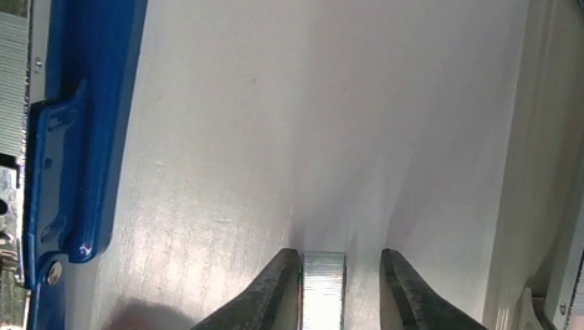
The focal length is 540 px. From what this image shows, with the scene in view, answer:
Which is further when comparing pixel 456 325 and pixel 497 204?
pixel 497 204

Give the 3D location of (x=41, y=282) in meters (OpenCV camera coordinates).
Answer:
(-0.059, 0.028, 0.131)

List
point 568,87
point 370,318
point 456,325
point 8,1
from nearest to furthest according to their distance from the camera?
point 456,325, point 8,1, point 568,87, point 370,318

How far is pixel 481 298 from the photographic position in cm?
15.0

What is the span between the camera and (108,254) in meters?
0.15

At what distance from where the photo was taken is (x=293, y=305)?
0.12 metres

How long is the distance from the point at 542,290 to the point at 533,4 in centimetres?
7.4

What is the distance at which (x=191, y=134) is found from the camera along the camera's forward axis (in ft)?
0.47

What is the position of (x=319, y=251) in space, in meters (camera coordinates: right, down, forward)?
(0.008, 0.024, 0.150)

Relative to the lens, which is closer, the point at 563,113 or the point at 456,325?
the point at 456,325

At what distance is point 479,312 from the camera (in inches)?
5.96

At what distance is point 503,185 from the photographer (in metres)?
0.14

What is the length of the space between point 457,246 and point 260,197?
0.187ft

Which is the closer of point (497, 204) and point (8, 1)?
point (8, 1)

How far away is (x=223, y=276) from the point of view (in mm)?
154

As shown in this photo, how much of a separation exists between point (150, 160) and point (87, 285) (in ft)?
0.14

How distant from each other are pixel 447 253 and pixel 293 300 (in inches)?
1.96

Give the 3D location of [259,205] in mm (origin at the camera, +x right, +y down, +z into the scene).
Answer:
(-9, 11, 147)

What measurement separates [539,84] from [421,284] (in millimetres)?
63

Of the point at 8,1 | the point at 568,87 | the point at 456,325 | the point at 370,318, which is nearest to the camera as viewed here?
the point at 456,325

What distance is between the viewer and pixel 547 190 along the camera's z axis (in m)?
0.14

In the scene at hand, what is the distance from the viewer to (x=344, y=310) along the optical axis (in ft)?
0.51
